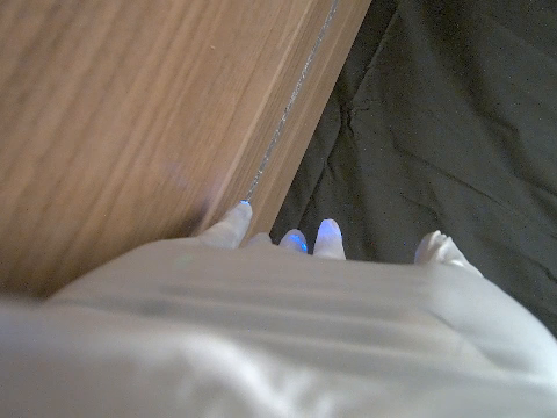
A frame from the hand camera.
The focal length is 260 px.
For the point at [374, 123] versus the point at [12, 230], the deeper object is the point at [374, 123].
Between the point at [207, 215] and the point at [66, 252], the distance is 11.5 cm.
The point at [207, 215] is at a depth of 22.3 cm.
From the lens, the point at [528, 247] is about 51.4 cm away.
